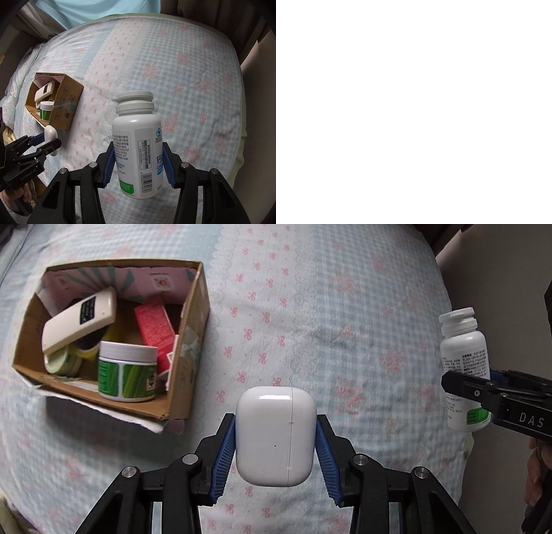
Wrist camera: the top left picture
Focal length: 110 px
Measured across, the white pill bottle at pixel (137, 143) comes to 4.8 centimetres.
